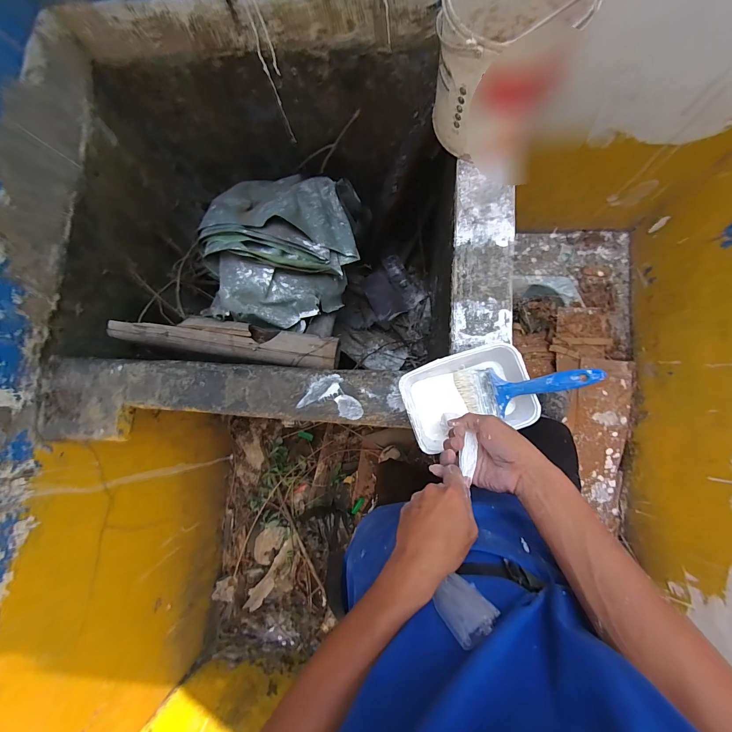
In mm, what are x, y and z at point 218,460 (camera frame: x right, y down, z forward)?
(-540, 344, 1240)

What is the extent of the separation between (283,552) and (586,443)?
114.9 cm

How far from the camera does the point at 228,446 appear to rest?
1.325 metres

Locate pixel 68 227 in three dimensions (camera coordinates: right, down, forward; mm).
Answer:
(-601, -279, 686)

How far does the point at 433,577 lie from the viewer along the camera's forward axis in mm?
310

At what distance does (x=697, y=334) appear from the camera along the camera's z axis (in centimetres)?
90.4

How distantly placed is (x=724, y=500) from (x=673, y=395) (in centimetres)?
28.7

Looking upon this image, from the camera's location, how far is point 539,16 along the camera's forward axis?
0.494m

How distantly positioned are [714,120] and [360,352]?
3.252ft

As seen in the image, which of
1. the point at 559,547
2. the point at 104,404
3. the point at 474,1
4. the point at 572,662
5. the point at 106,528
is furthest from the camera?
the point at 106,528

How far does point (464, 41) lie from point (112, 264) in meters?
0.823

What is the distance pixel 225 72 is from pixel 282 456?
1.146 m

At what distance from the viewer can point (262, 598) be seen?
4.219 ft

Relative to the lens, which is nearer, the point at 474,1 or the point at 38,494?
the point at 474,1

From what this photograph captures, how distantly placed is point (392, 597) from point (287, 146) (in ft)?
3.450

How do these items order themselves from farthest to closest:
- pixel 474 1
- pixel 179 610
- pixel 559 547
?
pixel 179 610 → pixel 474 1 → pixel 559 547

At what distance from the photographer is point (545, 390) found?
443mm

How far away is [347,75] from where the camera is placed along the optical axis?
2.356ft

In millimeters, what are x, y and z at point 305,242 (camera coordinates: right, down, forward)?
(-136, -274, 756)

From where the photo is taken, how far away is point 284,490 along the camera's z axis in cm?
126.9

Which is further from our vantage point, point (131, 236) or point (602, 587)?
point (131, 236)

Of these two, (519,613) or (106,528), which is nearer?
(519,613)

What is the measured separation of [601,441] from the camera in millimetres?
1153
